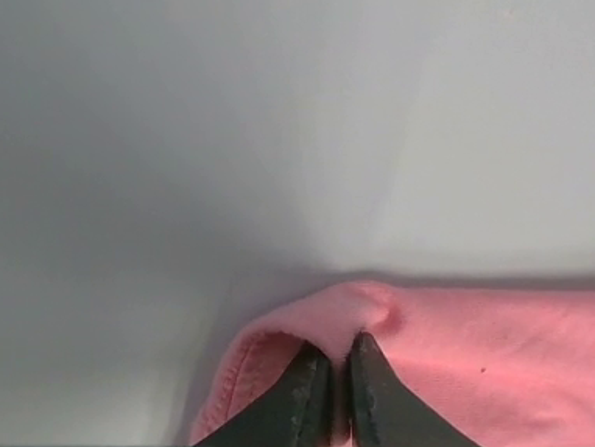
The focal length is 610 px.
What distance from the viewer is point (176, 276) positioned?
0.441 feet

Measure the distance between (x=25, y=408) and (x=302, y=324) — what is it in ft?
0.208

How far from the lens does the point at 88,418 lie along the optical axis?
14.0 centimetres

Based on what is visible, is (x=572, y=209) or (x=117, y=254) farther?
(x=572, y=209)

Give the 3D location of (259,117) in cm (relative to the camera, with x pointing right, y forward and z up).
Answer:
(-0.8, 12.8, 2.1)

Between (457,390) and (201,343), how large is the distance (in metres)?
0.075

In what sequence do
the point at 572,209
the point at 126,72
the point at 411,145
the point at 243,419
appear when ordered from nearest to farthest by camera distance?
1. the point at 243,419
2. the point at 126,72
3. the point at 411,145
4. the point at 572,209

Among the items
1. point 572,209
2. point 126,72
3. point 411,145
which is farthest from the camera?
point 572,209

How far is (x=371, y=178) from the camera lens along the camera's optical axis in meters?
0.141

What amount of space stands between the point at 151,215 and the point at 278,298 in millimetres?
36

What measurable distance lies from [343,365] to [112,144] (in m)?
0.069

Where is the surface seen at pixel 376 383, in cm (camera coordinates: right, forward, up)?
(1.4, 10.6, -2.9)

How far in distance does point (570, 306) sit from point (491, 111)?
0.217 feet

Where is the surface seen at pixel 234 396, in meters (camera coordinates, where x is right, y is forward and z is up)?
(-0.015, 0.143, -0.041)

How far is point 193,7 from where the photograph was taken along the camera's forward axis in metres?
0.117

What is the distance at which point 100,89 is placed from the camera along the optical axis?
11.6 cm

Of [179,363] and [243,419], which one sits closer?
[243,419]

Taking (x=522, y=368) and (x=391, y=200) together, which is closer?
(x=391, y=200)

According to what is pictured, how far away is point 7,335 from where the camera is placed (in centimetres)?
12.7

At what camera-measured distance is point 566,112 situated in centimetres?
15.3

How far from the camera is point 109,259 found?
12.8 cm

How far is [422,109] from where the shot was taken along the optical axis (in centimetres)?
13.9
